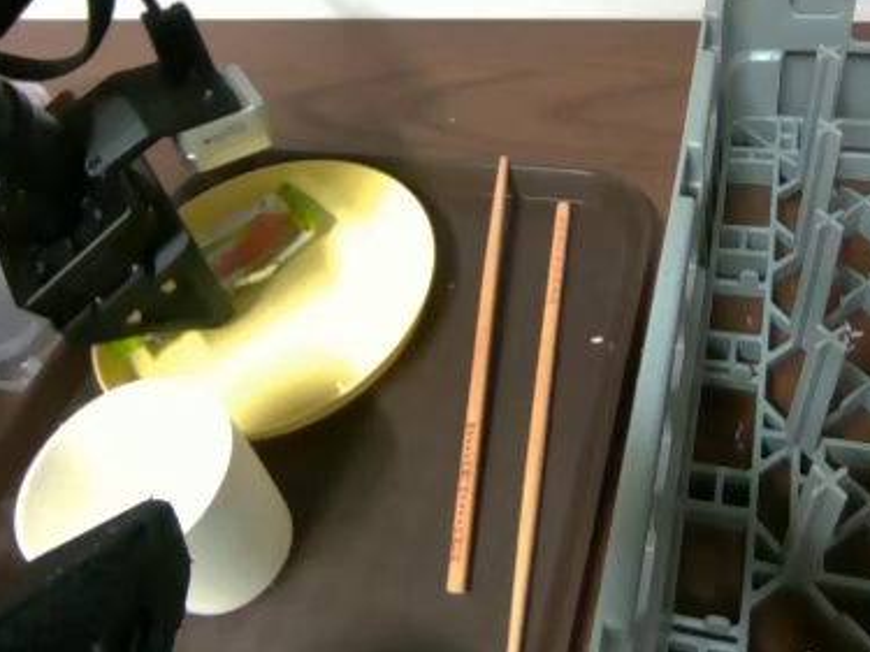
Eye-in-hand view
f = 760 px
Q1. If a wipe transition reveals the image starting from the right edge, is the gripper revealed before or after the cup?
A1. before

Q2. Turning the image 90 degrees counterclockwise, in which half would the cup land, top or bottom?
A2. bottom

